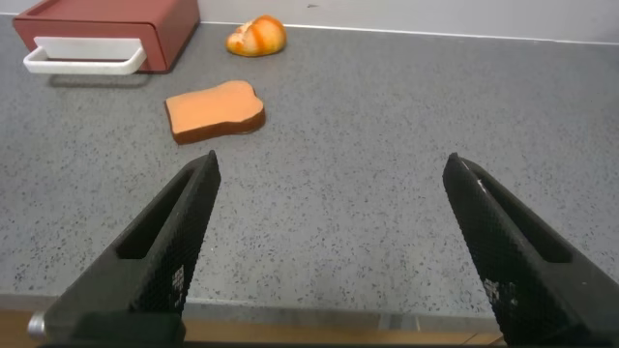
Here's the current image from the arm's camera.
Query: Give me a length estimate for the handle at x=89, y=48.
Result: roughly 15.5 cm
